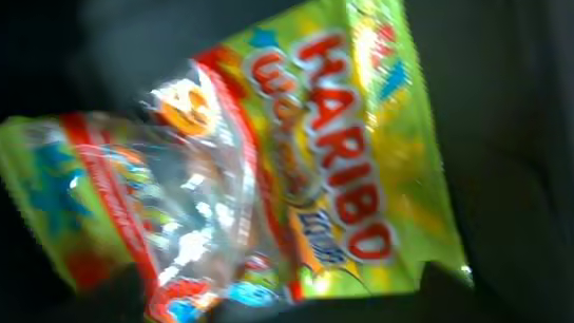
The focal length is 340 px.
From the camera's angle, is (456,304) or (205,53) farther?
(205,53)

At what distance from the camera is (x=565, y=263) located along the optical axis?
10.9 cm

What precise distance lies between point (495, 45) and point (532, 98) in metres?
0.02

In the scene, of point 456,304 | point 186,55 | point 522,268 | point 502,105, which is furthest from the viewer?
point 186,55

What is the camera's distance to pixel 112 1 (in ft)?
0.46

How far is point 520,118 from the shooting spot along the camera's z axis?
99 mm

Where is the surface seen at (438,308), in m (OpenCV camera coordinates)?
(0.031, 0.030, 0.070)

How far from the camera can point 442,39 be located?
0.12 meters

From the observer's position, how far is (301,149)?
0.16 meters

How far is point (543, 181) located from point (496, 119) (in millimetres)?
22

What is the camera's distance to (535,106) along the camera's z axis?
93 millimetres

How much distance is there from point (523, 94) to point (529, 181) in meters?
0.03

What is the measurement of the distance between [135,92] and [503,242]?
164mm

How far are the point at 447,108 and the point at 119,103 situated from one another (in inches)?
5.42

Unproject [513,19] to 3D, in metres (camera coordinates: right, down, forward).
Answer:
(0.056, -0.035, 0.087)

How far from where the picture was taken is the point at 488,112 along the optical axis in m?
0.11

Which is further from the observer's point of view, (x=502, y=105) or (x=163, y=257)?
(x=163, y=257)

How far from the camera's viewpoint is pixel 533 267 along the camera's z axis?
0.12 metres

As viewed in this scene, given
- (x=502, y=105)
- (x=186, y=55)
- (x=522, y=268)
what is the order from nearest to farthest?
1. (x=502, y=105)
2. (x=522, y=268)
3. (x=186, y=55)

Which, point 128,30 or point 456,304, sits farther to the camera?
point 128,30

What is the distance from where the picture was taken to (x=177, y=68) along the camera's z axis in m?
0.15

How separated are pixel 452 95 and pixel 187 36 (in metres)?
0.11

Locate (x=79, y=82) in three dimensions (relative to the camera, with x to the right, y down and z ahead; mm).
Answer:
(-93, -35, 149)
